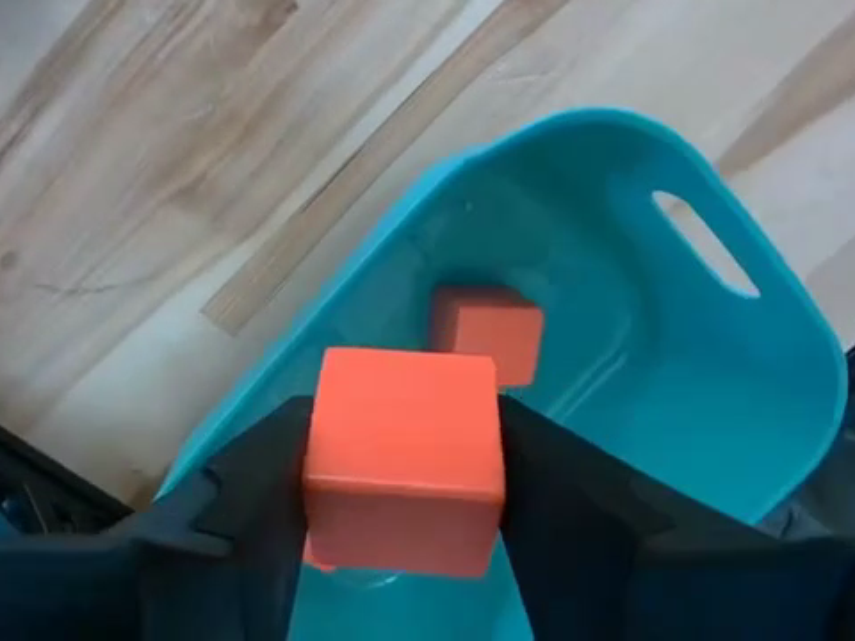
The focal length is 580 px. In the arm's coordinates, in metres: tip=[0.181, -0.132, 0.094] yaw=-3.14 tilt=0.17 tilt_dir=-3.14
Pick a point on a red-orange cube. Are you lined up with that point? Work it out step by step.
Red-orange cube: at (403, 451)
Going straight down, the gripper lands at: (406, 426)
Offset right in the picture ≈ -0.006 m
Offset up in the picture ≈ 0.007 m, ignoring height (the point only appears below the landing spot because of the viewpoint)
Picture right, in the arm's axes = (cos(yaw), sin(yaw)) = (cos(-3.14), sin(-3.14)) = (-1.000, -0.002)
Picture up, in the arm's axes = (-sin(yaw), cos(yaw)) = (0.002, -1.000)
Move = offset right · picture right + offset up · picture up = -0.006 · (-1.000, -0.002) + 0.007 · (0.002, -1.000) = (0.006, -0.007) m
New position = tip + move = (0.181, -0.132) + (0.006, -0.007) = (0.187, -0.139) m
Distance to move = √(0.006² + (-0.007)²) = 0.009 m
Lined up (within 0.02 m)? 0.009 < 0.02, so yes
